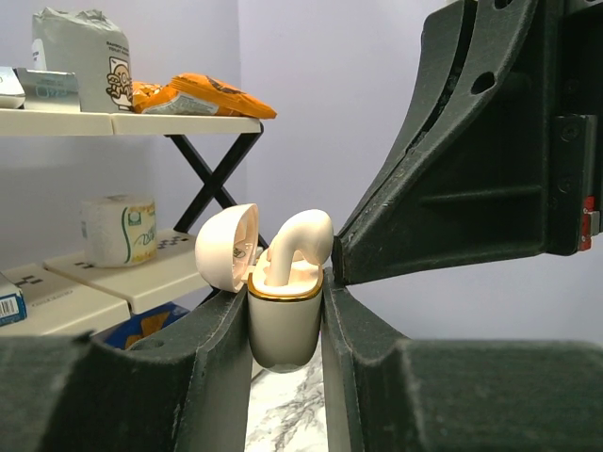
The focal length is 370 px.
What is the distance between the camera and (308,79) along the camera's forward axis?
80.1cm

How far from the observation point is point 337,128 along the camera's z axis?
0.79m

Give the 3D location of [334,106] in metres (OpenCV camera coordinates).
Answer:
(0.066, -0.263, 0.783)

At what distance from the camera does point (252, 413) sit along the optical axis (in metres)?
0.56

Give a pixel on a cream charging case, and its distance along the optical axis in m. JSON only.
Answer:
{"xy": [283, 334], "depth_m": 0.106}

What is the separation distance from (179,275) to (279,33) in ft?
1.99

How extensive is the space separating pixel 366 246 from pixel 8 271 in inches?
23.46

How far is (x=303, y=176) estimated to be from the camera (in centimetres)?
86.1

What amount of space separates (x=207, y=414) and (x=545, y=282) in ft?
2.37

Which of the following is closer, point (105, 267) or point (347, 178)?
point (105, 267)

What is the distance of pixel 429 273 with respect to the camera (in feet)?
2.46

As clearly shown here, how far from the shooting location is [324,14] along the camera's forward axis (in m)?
0.75

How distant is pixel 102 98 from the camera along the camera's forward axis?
0.46 meters

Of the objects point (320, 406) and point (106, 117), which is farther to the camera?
point (320, 406)

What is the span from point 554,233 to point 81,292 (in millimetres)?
478

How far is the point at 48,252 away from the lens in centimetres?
58.5

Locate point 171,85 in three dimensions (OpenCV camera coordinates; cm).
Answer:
(-16.0, -17.5, 44.0)

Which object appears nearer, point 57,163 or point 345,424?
point 345,424
